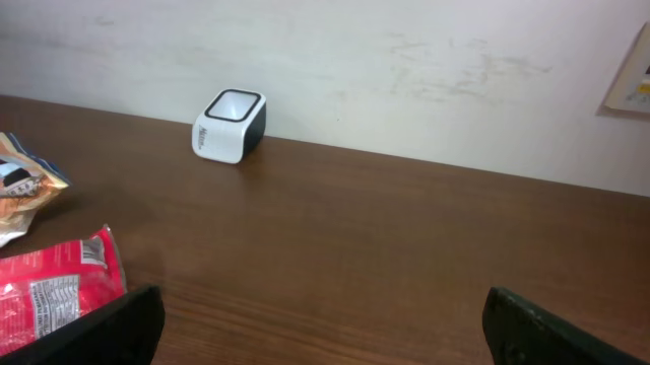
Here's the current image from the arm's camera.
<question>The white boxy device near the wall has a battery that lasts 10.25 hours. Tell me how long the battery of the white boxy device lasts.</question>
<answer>10.25 hours</answer>
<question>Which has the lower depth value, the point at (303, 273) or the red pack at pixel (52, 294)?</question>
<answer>The red pack at pixel (52, 294).</answer>
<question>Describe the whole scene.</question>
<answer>A dark brown wooden table stands against a scuffed white wall, with two dark gripper fingers reaching in from the bottom corners. A small white and black boxy device sits near the wall, and two packets, one pinkish red and one orange-brown, lie at the left. Part of a pale wall-mounted panel shows at the upper right.</answer>
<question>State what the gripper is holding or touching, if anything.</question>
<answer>The gripper does not appear to be holding anything; its two black fingers are open over the table.</answer>
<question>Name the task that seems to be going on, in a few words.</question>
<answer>Possibly picking up tabletop items; unclear</answer>
